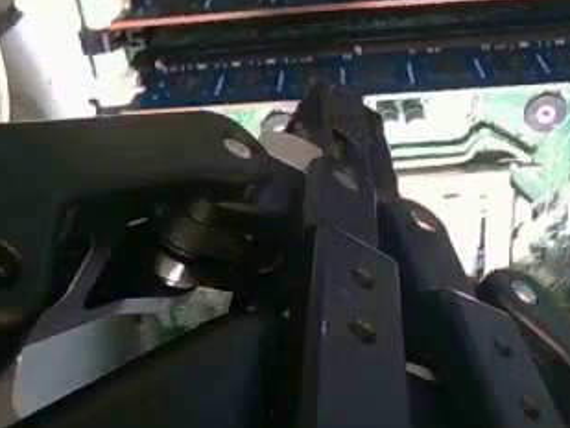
* **spatial distance the point at (270,275) to the motherboard located at (559,150) (metres):** 0.135
* **the motherboard located at (559,150) camera depth (metres):** 0.209
* **estimated depth of the point at (209,253) (metres):** 0.108
* **the point at (142,176)-the point at (303,109) closer to camera:** point at (142,176)
* **depth at the point at (47,2) (metres):** 0.191
